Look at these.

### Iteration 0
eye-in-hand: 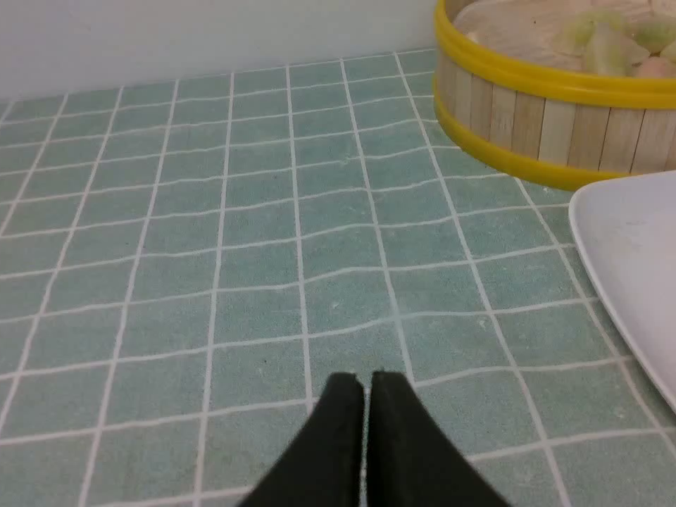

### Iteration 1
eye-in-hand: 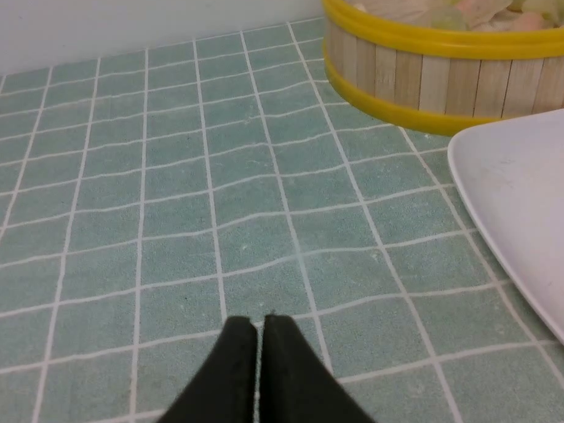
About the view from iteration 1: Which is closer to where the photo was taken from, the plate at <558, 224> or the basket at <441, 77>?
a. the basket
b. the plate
b
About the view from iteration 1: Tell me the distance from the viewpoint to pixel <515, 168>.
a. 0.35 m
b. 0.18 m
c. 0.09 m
a
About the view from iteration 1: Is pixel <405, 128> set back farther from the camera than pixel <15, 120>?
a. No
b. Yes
a
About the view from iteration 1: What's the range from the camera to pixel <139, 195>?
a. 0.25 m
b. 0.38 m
b
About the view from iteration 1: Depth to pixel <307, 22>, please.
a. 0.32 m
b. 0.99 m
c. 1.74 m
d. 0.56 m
d
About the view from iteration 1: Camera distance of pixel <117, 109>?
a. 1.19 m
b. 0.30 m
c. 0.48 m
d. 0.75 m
c
